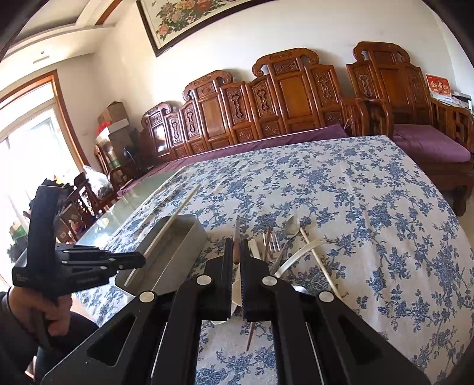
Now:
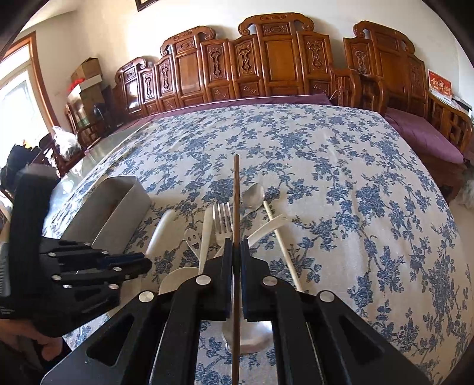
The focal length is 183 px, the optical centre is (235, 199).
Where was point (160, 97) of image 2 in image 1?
[188, 140]
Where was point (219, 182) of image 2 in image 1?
[263, 217]
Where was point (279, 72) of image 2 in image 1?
[295, 109]
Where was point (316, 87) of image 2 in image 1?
[330, 118]
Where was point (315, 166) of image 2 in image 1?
[335, 196]
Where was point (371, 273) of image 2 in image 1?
[383, 267]
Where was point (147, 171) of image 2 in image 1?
[197, 211]
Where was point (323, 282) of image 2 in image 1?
[348, 277]
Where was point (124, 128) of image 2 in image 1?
[155, 170]
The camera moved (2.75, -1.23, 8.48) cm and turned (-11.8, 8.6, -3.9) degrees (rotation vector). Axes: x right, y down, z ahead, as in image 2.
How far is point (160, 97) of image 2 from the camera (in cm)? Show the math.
Same point in image 1: (188, 140)
Lens distortion: too large to triangulate
Depth by eye ≈ 133.7 cm
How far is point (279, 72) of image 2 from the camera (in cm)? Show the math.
Same point in image 1: (295, 109)
Lens distortion: too large to triangulate
Depth by eye ≈ 97.5 cm
